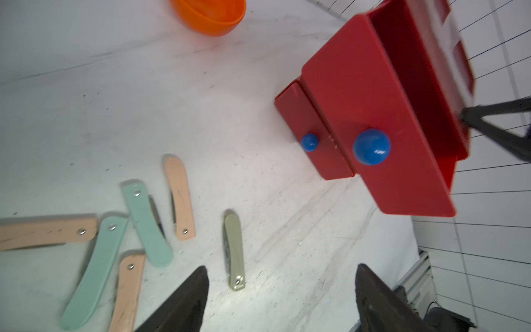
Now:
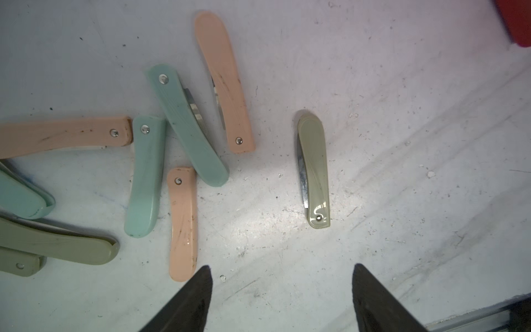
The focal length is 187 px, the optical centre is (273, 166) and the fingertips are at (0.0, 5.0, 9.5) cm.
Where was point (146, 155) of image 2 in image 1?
[105, 247]
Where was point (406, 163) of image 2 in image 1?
[286, 238]
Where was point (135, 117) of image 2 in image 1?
[105, 218]
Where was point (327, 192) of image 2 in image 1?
[242, 262]
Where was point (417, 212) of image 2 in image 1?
[296, 269]
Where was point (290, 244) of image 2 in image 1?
[216, 310]
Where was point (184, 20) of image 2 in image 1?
[156, 158]
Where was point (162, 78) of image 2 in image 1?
[136, 192]
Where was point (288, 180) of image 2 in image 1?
[216, 257]
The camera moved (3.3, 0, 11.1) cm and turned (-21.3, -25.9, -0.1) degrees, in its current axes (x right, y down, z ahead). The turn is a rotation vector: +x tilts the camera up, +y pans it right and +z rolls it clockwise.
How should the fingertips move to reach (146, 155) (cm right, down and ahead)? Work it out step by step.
In image 1: (105, 247)
Lens distortion: small
Without the rotation = (105, 247) rotated by (21.3, 25.9, 0.1) degrees = (226, 163)
Disparity in x = 226 - 146 = 80 px
Pixels from centre = 226 - 273 = -47 px
Depth = (focal length * move right - pixels from centre * move ahead) / disparity = (187 * 3.3 - (-47) * 11.1) / 80 = (617.1 - (-521.7)) / 80 = 1138.8 / 80 = 14.2 cm
Right of the camera ≈ -9.8 cm
Down from the camera ≈ -0.8 cm
Offset = (right, down, depth) - fingertips = (-9.8, -0.8, 14.2) - (0.0, 5.0, 9.5) = (-9.8, -5.8, 4.7) cm
Between the fingers? no
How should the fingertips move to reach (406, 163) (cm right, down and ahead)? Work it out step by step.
In image 1: (286, 238)
Lens distortion: small
Without the rotation = (286, 238) rotated by (21.3, 25.9, 0.1) degrees = (377, 169)
Disparity in x = 377 - 406 = -29 px
Pixels from centre = 377 - 273 = 104 px
Depth = (focal length * move right - pixels from centre * move ahead) / disparity = (187 * 3.3 - 104 * 11.1) / (-29) = (617.1 - 1154.4) / (-29) = -537.3 / (-29) = 18.5 cm
Right of the camera = (x - centre x) * depth / focal length = (406 - 273) * 18.5 / 187 = 13.2 cm
Down from the camera = (y - centre y) * depth / focal length = (163 - 166) * 18.5 / 187 = -0.3 cm
Offset = (right, down, depth) - fingertips = (13.2, -0.3, 18.5) - (0.0, 5.0, 9.5) = (13.2, -5.3, 9.0) cm
Between the fingers? no
